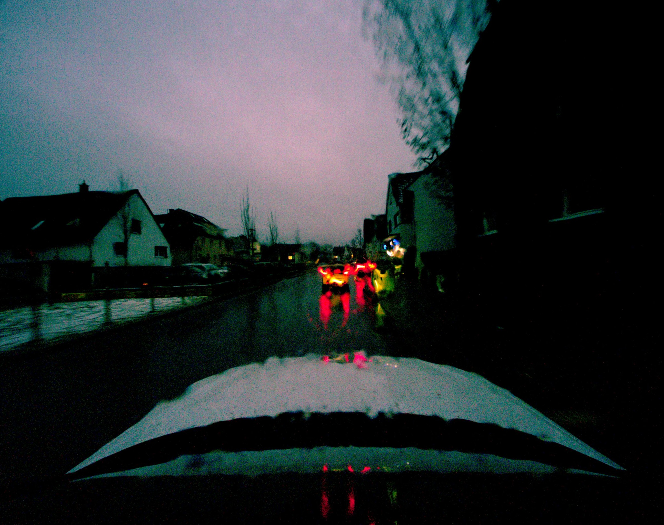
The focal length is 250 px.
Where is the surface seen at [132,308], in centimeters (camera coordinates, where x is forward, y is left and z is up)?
(880, 723, -165)

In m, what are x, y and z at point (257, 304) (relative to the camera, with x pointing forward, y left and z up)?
(9.29, 2.96, -1.59)

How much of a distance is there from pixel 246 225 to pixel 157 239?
16184mm

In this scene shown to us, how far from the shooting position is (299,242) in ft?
127

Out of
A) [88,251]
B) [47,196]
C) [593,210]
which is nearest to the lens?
[593,210]

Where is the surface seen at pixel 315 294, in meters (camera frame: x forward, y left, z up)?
(11.94, 1.03, -1.57)

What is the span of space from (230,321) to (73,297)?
33.5 feet

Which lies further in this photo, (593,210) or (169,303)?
(169,303)

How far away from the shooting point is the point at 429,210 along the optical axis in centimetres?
1778

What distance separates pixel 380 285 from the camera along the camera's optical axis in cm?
1076

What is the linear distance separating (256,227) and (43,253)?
19375 millimetres

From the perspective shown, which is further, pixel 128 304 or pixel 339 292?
pixel 339 292

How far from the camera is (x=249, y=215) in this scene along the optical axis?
18.8m

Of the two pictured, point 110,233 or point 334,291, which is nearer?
point 334,291

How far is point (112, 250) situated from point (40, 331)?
70.2ft

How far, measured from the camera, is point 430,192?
3.78 meters

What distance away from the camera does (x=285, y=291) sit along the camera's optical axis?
1343 cm

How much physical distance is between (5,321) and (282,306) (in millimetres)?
7974

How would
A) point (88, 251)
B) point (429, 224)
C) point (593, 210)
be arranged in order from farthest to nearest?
point (88, 251) > point (429, 224) > point (593, 210)

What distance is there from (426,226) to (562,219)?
1152cm

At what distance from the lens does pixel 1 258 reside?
21.8 metres

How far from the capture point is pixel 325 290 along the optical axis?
46.4ft

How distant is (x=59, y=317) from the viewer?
7.88 metres
